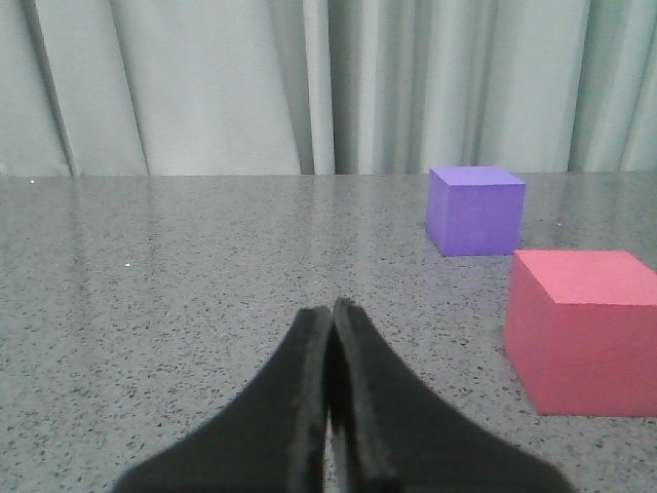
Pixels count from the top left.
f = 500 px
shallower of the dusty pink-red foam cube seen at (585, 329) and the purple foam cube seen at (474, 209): The dusty pink-red foam cube.
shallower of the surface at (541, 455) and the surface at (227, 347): The surface at (541, 455).
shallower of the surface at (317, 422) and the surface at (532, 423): The surface at (317, 422).
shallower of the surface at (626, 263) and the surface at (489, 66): The surface at (626, 263).
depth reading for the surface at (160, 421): 23.2 centimeters.
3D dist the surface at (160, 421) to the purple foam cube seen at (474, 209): 27.0 centimeters.
